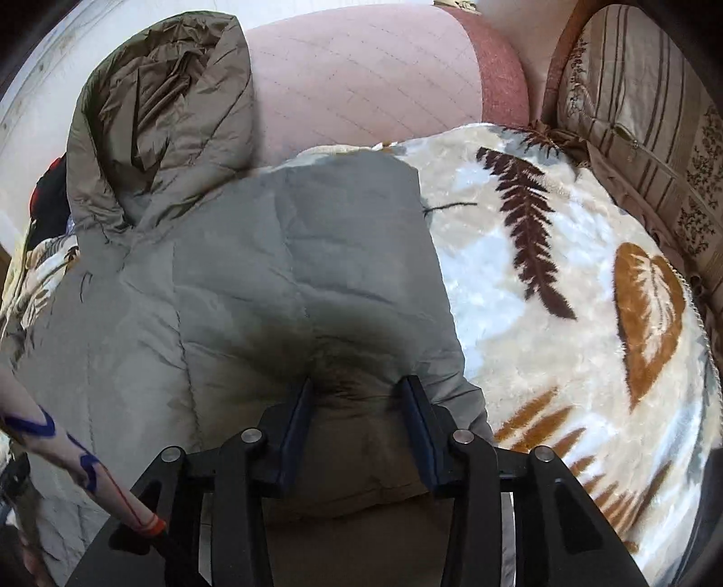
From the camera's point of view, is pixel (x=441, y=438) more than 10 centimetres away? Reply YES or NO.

NO

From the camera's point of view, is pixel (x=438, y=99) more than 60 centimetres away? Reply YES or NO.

NO

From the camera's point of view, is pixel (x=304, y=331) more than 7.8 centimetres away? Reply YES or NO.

YES

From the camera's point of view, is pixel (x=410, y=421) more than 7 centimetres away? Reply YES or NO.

YES

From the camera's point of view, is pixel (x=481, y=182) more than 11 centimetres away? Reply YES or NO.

YES

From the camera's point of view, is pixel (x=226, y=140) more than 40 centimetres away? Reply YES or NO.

NO

